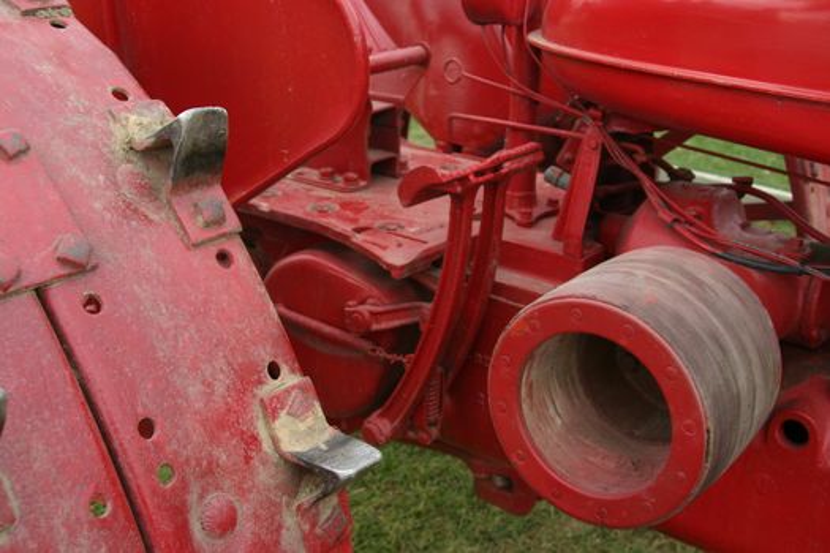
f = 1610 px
Is the cylindrical pipe opening at (596, 414) more distant from the camera than 3.1 m? no
When you look at this photo, can you tell me which of the two, the spot at pixel (117, 215) or the spot at pixel (628, 19), is positioned farther away from the camera that took it? the spot at pixel (628, 19)
Pick the farther one: the spot at pixel (158, 329) or the spot at pixel (522, 294). the spot at pixel (522, 294)
